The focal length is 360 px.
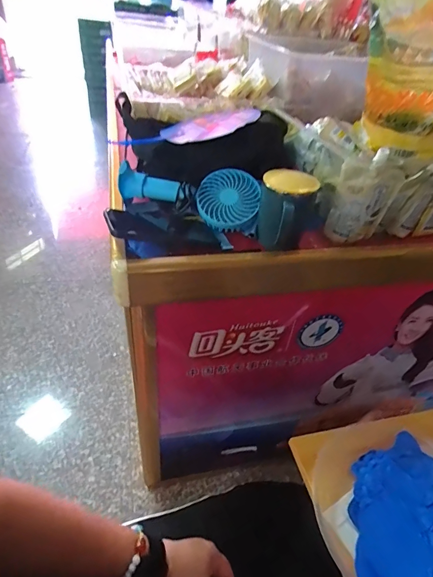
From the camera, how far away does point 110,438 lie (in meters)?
0.976

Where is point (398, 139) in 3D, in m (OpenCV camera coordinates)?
(0.268, -0.219, 0.533)

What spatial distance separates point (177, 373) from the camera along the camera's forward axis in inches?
25.07

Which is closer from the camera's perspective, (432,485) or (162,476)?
(432,485)

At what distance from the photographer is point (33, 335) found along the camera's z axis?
1.171 m

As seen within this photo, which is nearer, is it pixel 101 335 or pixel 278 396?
pixel 278 396

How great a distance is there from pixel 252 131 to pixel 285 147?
115 mm

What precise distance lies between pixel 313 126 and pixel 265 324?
0.346 m

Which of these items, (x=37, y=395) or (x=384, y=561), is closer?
(x=384, y=561)

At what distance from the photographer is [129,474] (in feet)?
2.996

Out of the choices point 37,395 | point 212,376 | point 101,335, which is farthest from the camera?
point 101,335

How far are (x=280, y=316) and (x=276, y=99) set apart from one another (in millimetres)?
415

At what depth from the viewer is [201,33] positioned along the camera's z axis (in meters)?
1.317

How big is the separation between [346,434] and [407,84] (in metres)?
0.492

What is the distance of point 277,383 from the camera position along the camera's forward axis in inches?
28.29

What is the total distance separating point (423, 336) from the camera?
719 millimetres

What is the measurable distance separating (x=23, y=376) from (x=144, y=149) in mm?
824

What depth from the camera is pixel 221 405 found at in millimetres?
725

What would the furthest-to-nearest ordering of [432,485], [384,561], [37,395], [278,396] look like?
[37,395], [278,396], [432,485], [384,561]

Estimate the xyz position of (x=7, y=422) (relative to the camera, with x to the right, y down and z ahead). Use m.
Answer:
(-0.561, 0.360, 0.967)

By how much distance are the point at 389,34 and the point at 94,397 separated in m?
1.046

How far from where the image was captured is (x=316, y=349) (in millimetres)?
680

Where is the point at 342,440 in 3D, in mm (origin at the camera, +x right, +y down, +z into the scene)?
(183, 220, 524)
